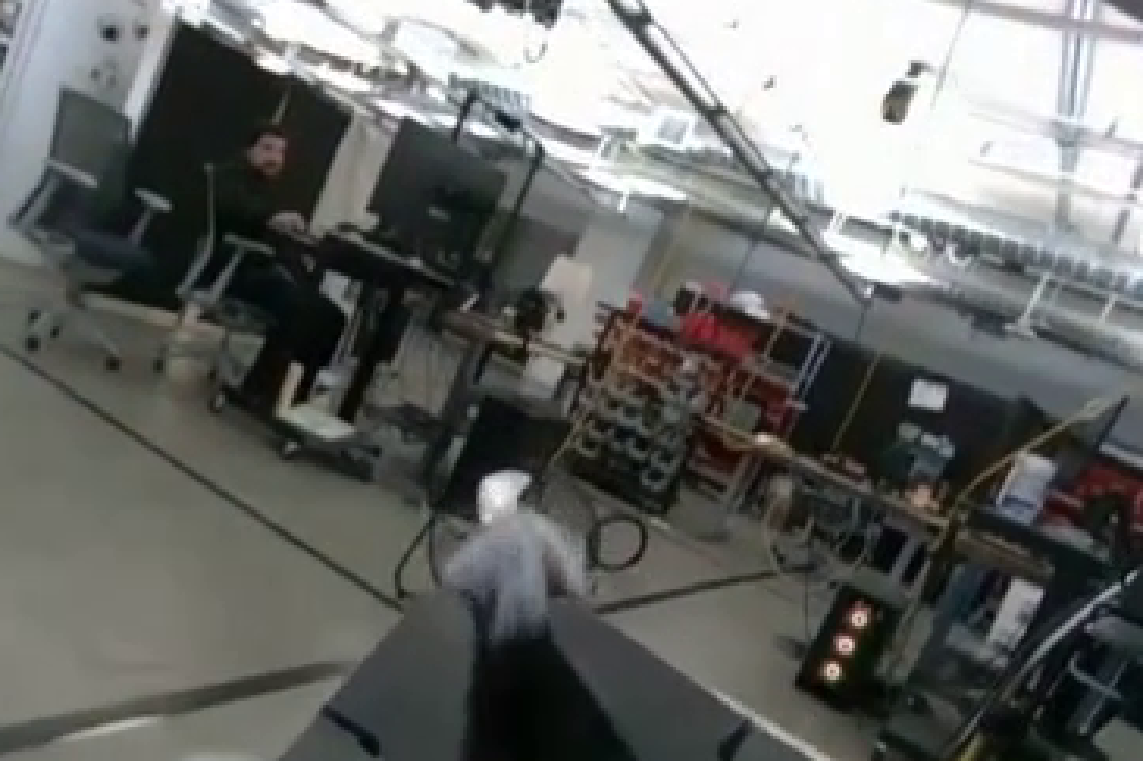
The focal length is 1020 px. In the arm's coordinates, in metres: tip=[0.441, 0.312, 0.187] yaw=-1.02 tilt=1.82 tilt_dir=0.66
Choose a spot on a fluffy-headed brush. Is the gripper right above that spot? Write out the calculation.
Fluffy-headed brush: pixel (508, 552)
Spot straight below the gripper: (519, 637)
Gap right in the picture ≈ -0.005 m
Gap up in the picture ≈ -0.004 m
Picture right, in the arm's axes = (cos(yaw), sin(yaw)) = (cos(-1.02), sin(-1.02)) = (0.523, -0.852)
Picture up, in the arm's axes = (-sin(yaw), cos(yaw)) = (0.852, 0.523)
Move = gap right × picture right + gap up × picture up = -0.005 × (0.523, -0.852) + (-0.004) × (0.852, 0.523) = (-0.006, 0.002) m
Goal = tip + move = (0.441, 0.312) + (-0.006, 0.002) = (0.435, 0.314) m
Distance to move = √((-0.006)² + 0.002²) = 0.006 m
Lined up (within 0.02 m)? 0.006 < 0.02, so yes
